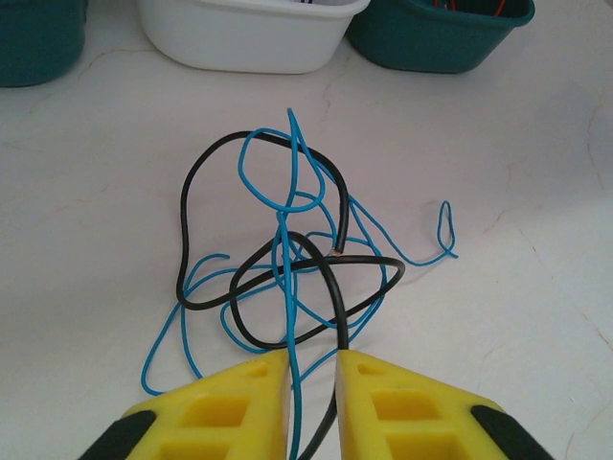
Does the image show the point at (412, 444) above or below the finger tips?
Below
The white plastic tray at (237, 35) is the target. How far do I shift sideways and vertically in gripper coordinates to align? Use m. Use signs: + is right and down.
-0.047, -0.080
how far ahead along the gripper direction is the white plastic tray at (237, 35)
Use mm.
197
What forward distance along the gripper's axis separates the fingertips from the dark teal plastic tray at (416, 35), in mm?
258
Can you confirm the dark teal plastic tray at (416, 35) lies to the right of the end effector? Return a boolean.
True
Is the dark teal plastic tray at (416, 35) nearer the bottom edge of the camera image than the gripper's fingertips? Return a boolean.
False
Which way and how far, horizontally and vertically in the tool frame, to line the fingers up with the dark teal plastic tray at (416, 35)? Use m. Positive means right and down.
0.081, -0.082
